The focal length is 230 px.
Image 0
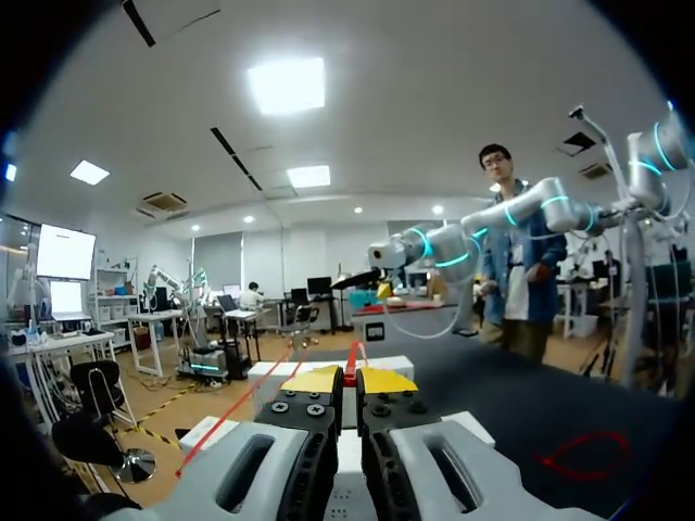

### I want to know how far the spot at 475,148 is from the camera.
252 centimeters

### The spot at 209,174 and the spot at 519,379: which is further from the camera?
The spot at 209,174

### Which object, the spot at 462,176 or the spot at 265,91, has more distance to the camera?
The spot at 462,176

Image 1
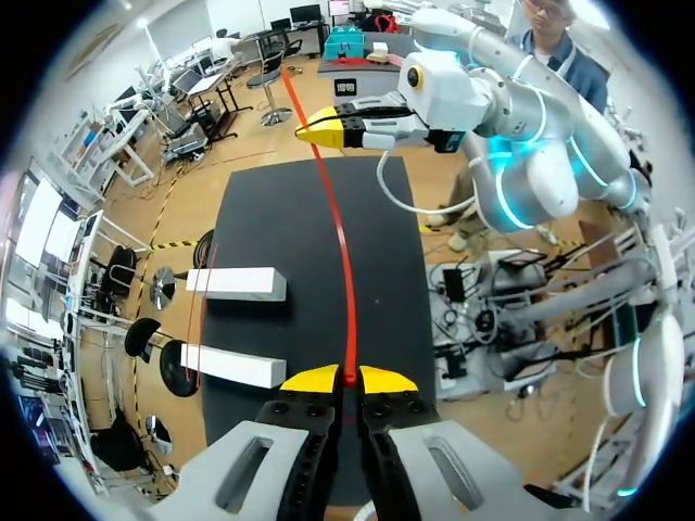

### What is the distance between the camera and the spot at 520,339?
112 centimeters

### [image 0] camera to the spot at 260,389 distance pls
32 centimeters

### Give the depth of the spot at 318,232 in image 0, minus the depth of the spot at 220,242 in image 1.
463 centimeters

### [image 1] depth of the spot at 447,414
112 centimeters

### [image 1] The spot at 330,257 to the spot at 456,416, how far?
127 centimeters

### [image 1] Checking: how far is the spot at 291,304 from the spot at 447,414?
121 centimeters

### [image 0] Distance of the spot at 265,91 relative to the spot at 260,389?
208 centimeters

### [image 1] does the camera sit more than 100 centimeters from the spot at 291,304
No

